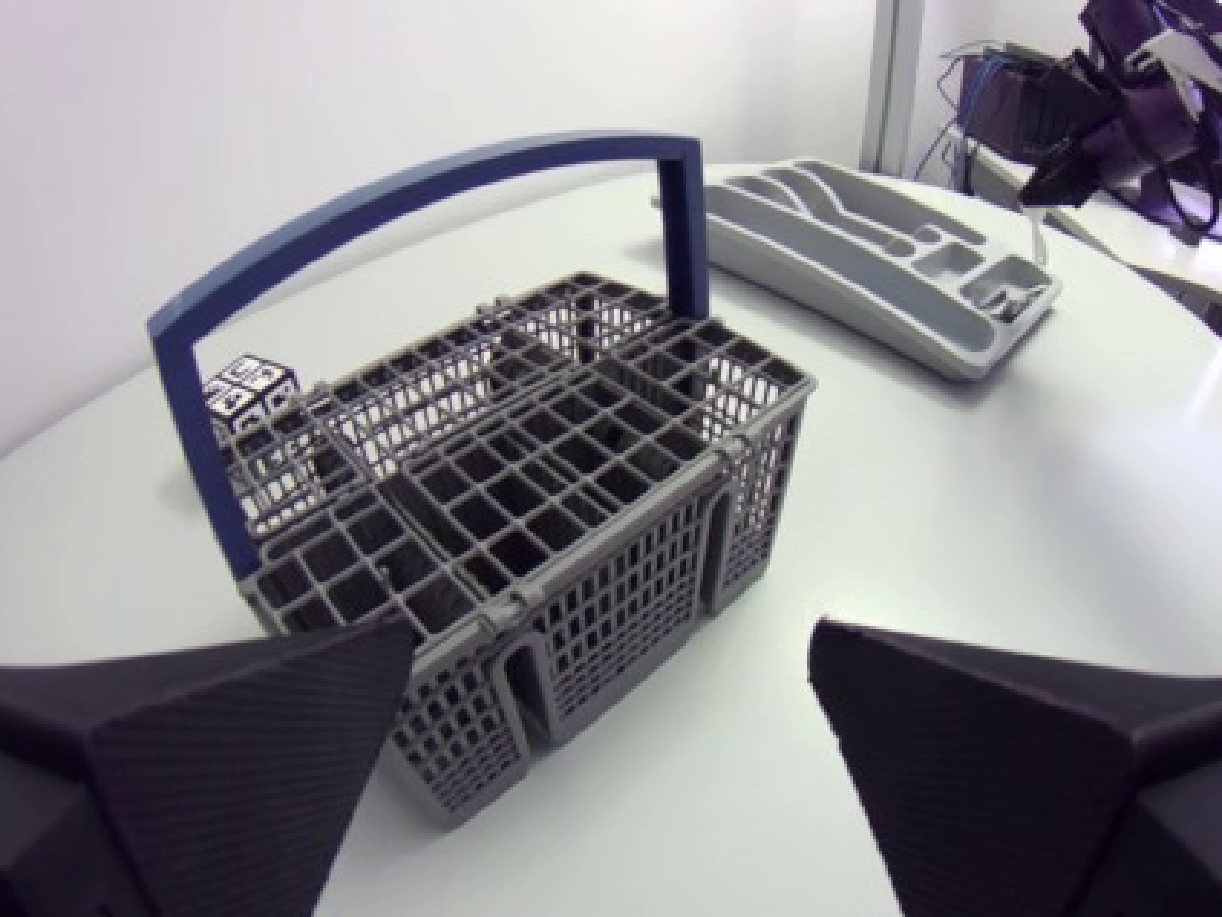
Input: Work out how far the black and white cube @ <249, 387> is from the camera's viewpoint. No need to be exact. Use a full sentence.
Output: The depth of the black and white cube @ <249, 387> is 38 centimetres.
